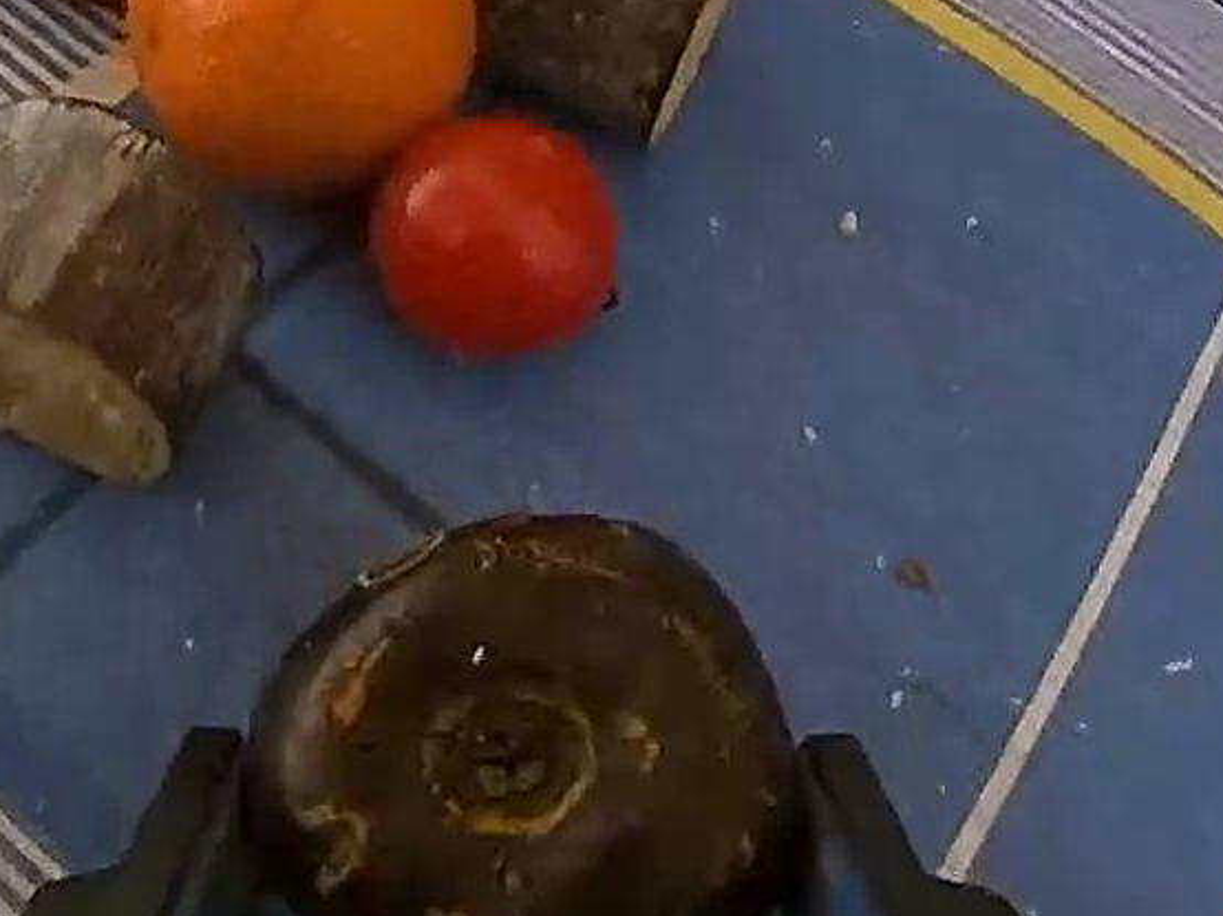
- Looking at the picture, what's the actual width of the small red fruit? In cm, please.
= 2.6
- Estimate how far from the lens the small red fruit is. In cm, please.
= 13.9
